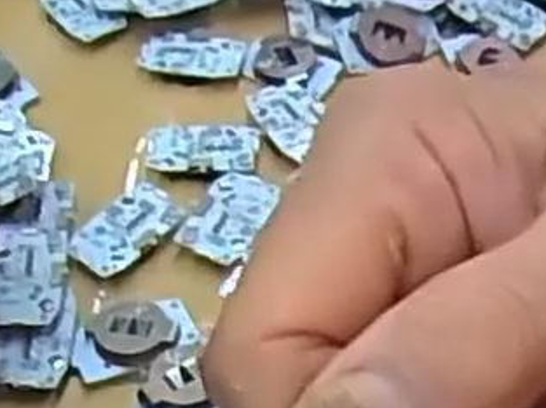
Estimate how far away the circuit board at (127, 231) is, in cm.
29.4
